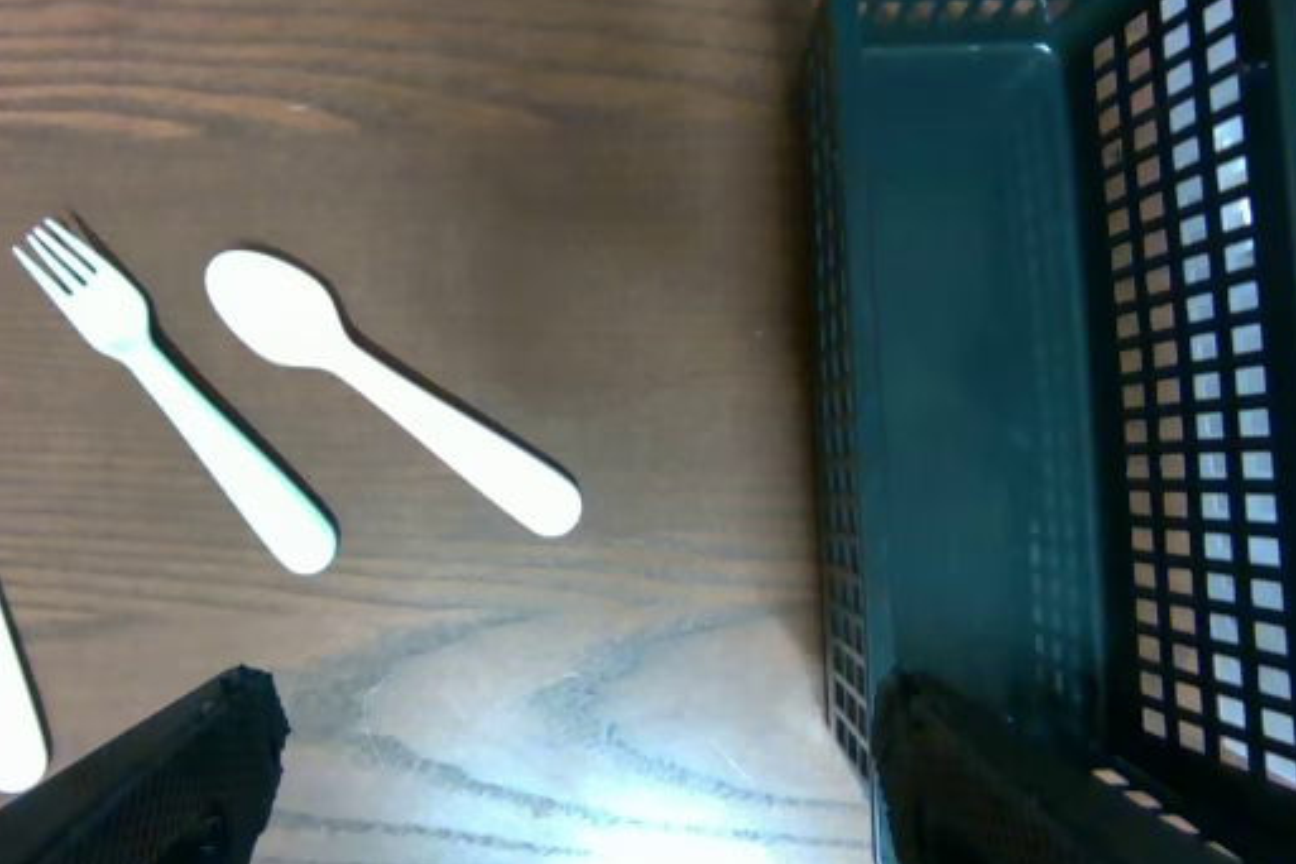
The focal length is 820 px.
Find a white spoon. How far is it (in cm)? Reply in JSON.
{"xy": [274, 304], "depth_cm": 30.3}
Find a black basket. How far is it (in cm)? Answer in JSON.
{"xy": [1087, 544], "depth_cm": 29.6}
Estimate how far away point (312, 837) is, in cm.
29.4
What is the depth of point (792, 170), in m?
0.31
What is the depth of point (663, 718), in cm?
29.7
